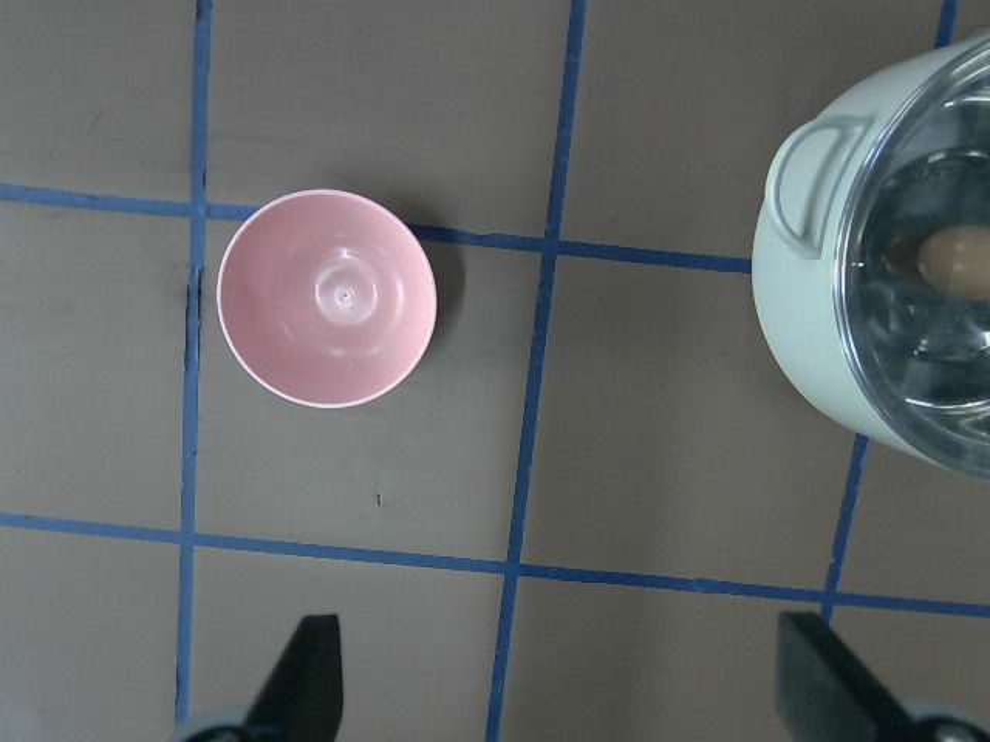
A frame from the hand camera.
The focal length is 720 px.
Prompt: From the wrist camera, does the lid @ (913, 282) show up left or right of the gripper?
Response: Easy: right.

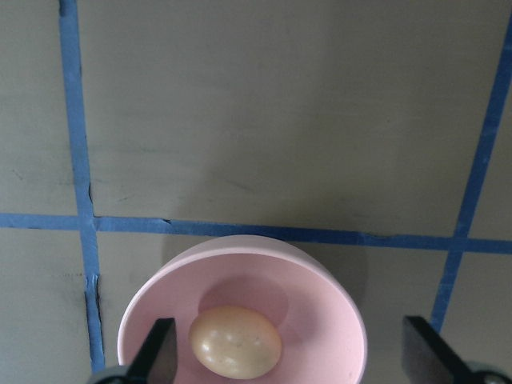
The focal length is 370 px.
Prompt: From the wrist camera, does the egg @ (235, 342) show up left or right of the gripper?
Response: Easy: left.

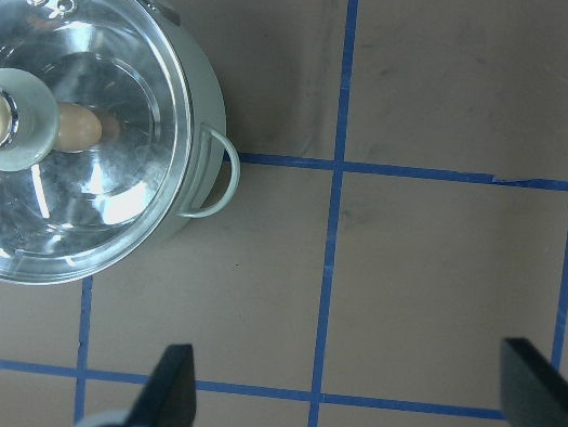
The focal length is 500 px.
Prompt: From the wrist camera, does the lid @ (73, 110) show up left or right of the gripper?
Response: Easy: left.

